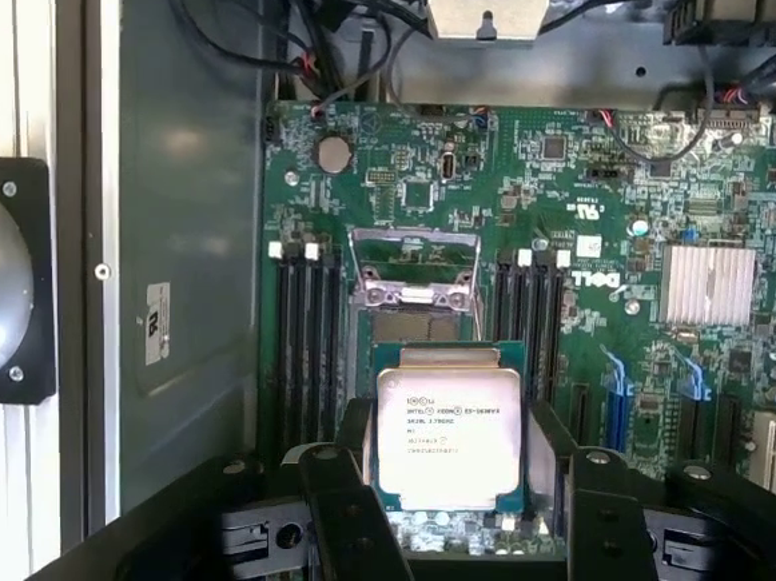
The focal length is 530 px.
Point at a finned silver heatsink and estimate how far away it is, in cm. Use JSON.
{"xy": [708, 281], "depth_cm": 27.8}
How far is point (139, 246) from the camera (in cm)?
18.3
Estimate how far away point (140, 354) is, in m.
0.19
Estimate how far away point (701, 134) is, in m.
0.27
